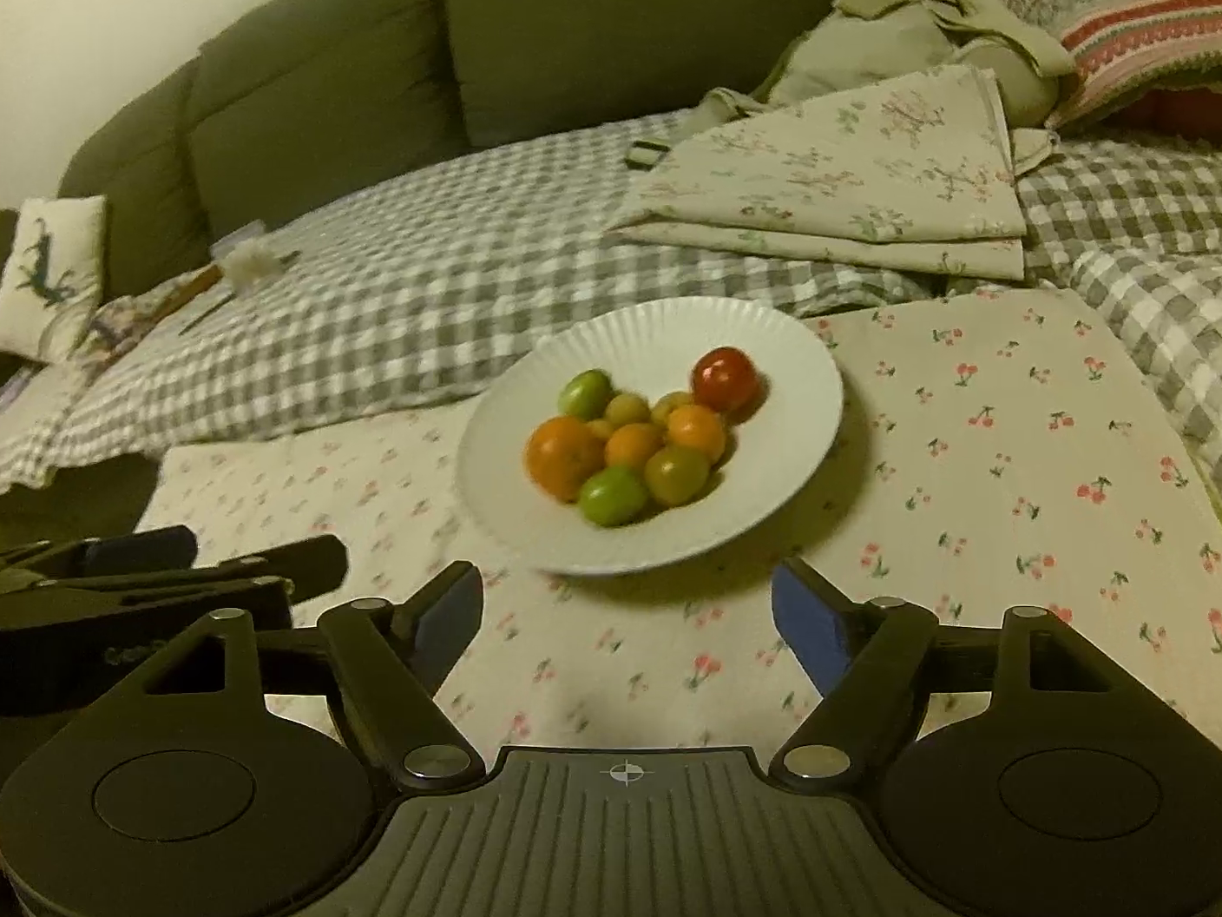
More than 0.02 m wide: is that true of the red tomato at <721, 378>?
a: Yes
b: No
a: Yes

Compare the red tomato at <721, 378> with the cherry-print cloth at <1006, 460>: which one is closer to the camera?
a: the red tomato
b: the cherry-print cloth
b: the cherry-print cloth

